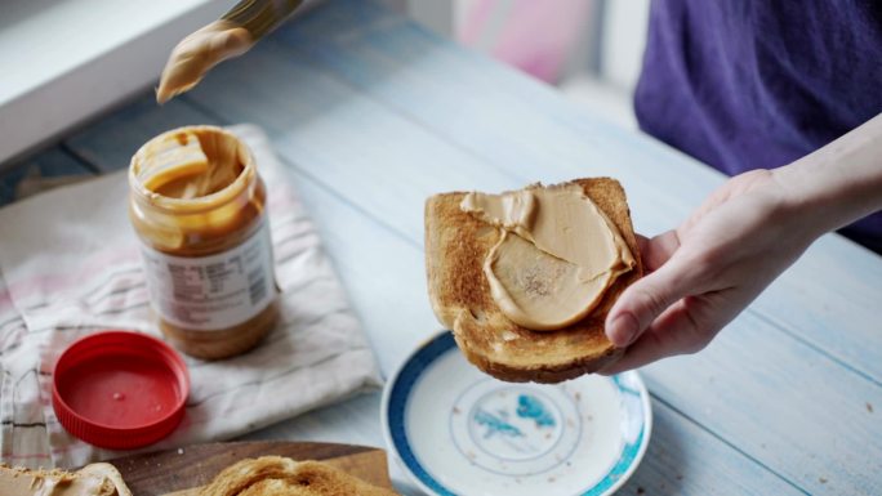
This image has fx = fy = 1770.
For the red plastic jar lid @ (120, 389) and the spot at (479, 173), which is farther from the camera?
the spot at (479, 173)
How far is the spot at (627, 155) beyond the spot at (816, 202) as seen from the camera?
25.8 centimeters
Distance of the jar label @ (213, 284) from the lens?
96.3 centimeters
